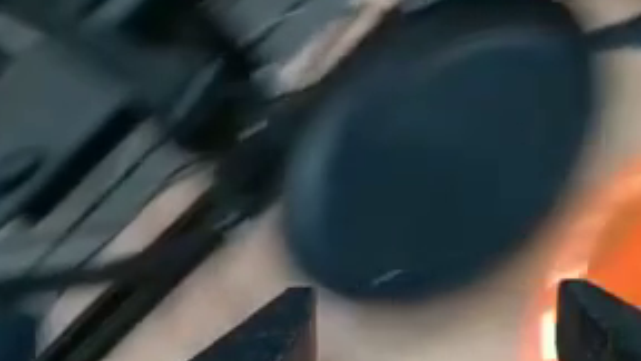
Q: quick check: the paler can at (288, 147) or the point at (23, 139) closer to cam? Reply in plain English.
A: I'd need a view that shows the paler can, and this one doesn't.
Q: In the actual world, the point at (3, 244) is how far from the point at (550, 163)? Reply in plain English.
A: The direct distance between the point at (3, 244) and the point at (550, 163) works out to 37.3 in.
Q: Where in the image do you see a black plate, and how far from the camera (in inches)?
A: (457, 154), 13.6 in
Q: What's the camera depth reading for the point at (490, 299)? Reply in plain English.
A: The point at (490, 299) has a depth from the camera of 12.2 in.
